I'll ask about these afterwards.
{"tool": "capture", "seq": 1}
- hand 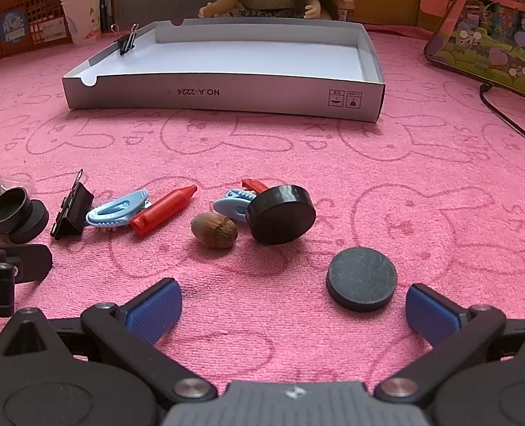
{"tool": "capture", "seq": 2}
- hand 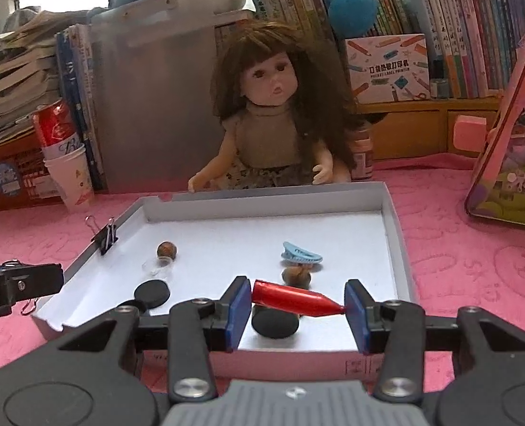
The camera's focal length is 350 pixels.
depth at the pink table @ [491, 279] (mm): 250
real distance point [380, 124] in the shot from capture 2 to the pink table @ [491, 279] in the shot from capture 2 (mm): 292
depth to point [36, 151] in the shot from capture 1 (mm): 264
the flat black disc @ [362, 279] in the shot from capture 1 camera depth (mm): 158
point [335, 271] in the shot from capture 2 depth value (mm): 302
